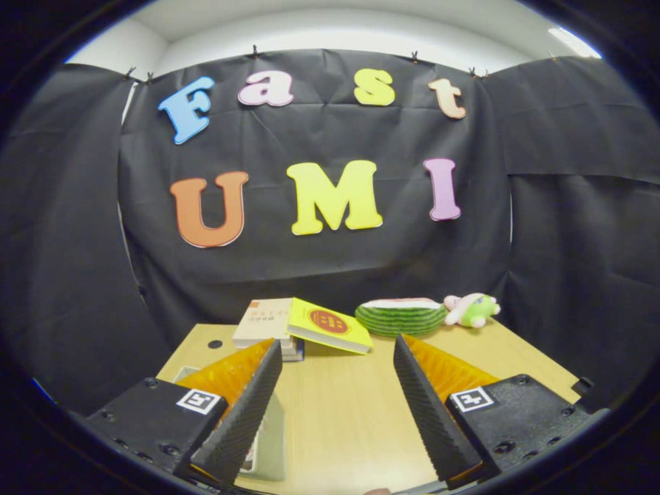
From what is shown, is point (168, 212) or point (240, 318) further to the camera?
point (240, 318)

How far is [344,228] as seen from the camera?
0.876 m

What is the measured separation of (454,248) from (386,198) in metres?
0.403

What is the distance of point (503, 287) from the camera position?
0.994m

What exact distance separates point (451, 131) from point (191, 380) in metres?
1.164

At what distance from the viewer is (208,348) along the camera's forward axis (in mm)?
683

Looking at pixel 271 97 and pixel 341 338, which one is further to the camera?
pixel 271 97

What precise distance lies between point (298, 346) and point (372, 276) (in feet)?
1.412

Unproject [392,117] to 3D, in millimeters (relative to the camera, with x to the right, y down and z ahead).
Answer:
(250, -603, 799)

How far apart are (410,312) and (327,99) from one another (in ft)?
3.055

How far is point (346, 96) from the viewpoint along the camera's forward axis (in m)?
0.761

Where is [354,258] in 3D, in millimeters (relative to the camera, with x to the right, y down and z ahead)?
(93, 50, 904)

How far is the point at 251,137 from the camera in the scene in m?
0.769

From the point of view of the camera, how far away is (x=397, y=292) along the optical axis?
952 mm

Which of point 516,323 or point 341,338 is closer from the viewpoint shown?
point 341,338

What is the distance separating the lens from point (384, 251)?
90.7cm

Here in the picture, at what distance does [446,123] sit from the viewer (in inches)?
32.14
